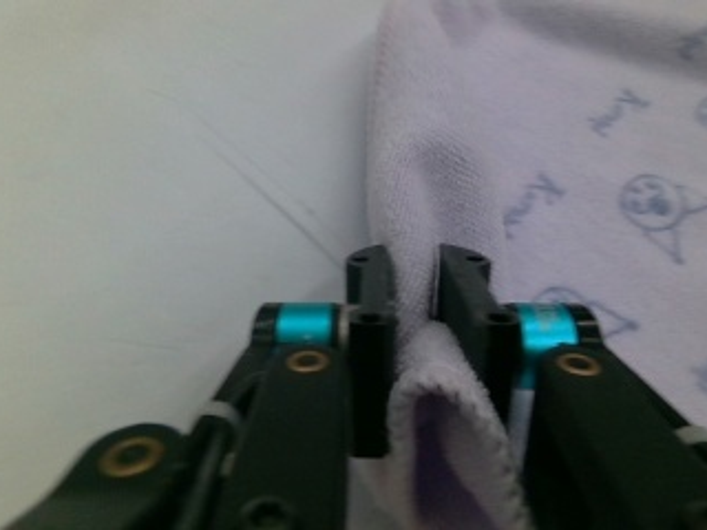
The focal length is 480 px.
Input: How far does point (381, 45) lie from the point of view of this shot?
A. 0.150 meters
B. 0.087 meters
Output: A
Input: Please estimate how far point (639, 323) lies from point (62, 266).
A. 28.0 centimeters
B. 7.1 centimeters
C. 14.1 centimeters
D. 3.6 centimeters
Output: C
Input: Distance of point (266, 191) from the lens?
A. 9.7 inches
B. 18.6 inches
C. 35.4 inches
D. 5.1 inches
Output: D
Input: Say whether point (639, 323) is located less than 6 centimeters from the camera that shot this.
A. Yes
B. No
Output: B
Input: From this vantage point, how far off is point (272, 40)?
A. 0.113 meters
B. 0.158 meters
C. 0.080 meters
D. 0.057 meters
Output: B
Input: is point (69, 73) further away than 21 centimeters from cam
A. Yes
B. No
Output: B
